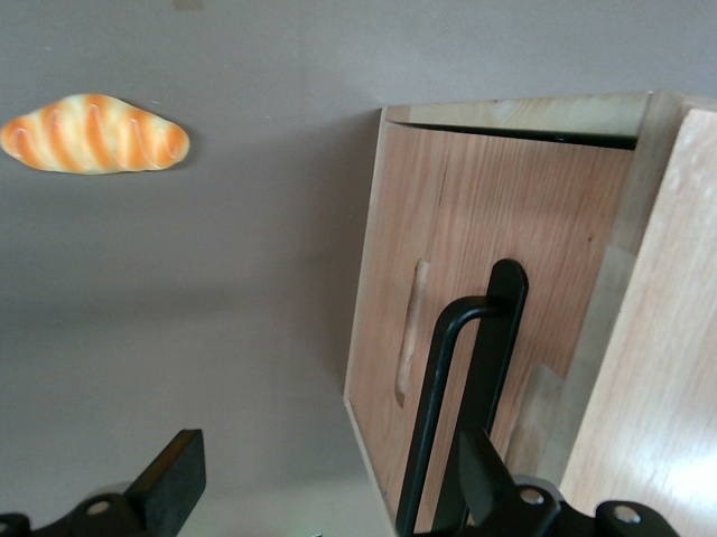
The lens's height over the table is forty-three centimetres.
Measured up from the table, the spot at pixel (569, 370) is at thirty-one centimetres.
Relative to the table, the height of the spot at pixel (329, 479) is zero centimetres.
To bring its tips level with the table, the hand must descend thirty centimetres.
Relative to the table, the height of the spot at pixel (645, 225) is thirty-three centimetres.
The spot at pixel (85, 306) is zero centimetres above the table.
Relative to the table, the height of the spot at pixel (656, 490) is thirty-three centimetres.
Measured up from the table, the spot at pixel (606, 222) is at thirty-one centimetres.
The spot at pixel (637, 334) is thirty-three centimetres above the table.
